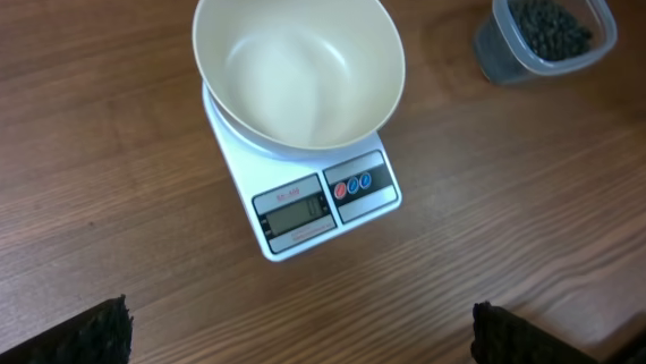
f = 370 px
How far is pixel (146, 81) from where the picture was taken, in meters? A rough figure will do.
Close to 0.34 m.
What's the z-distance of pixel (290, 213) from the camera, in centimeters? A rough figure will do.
Roughly 33 cm from the viewpoint.
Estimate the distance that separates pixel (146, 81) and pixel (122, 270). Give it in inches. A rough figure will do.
Around 7 in.
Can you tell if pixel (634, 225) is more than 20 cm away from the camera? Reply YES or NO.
YES.
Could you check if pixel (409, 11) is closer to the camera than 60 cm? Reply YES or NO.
YES.
